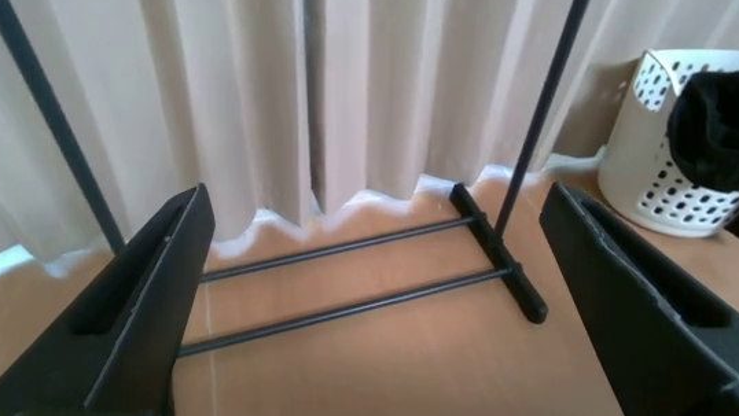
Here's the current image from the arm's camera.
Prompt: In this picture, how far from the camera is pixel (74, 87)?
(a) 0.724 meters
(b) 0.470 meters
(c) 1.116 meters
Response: a

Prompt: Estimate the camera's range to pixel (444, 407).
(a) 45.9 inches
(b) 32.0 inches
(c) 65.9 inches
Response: b

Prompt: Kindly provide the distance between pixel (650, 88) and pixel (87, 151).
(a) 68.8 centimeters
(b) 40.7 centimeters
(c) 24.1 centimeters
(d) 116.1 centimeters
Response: d

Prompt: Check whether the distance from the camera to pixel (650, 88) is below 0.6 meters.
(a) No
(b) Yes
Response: a

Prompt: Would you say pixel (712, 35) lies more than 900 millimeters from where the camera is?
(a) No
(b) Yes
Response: b

